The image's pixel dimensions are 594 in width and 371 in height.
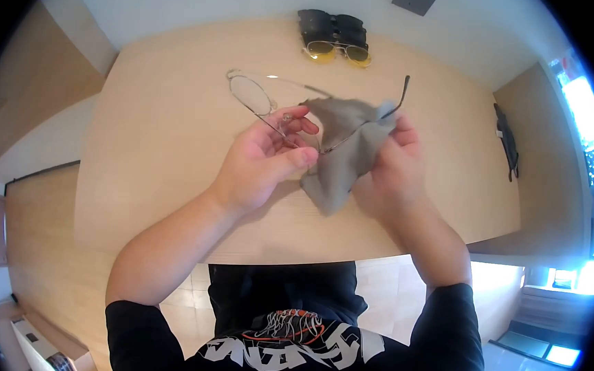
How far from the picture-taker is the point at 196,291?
3.051ft

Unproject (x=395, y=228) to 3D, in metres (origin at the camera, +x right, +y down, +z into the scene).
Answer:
(0.142, 0.060, 0.278)

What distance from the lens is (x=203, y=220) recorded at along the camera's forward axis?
8.39 inches

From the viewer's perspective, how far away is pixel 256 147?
0.21m

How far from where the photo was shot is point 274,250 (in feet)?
0.92

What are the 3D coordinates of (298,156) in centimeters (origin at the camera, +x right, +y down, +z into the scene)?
(0.2, -2.9, 20.9)

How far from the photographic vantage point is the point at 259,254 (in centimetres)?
27.5

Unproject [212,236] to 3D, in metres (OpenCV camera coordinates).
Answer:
(-0.099, 0.059, 0.229)

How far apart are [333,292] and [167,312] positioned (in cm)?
87.8

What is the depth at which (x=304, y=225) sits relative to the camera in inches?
11.41

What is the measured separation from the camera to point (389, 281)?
3.474 feet

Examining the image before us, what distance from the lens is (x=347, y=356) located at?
0.21 m

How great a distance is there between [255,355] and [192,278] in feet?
2.95

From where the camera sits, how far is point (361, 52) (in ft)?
1.38

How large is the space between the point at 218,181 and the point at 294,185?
0.12m
